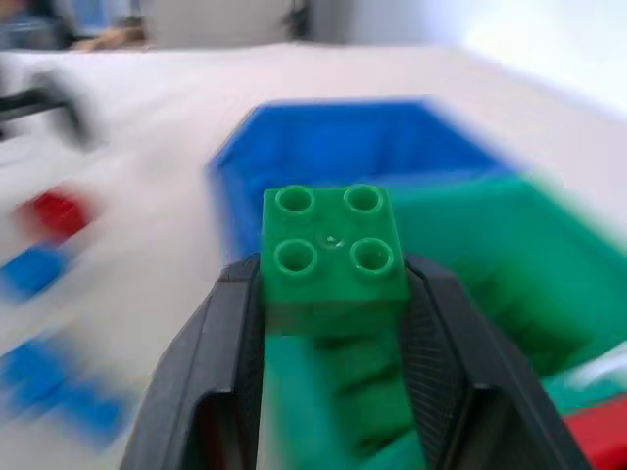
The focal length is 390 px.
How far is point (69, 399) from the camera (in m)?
0.176
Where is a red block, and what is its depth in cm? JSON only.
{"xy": [600, 426], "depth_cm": 11.5}
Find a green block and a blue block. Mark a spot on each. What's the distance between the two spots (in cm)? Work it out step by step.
Green block: pixel (331, 258), depth ~ 8.5 cm
Blue block: pixel (40, 264), depth ~ 22.8 cm
Gap across the image ~ 16.4 cm
Depth gap = 22.8 - 8.5 = 14.3 cm
Distance = sqrt(gap across the image**2 + depth gap**2) = sqrt(16.4**2 + 14.3**2) = 21.8 cm
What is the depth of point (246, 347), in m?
0.062
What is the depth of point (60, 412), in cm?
17.5
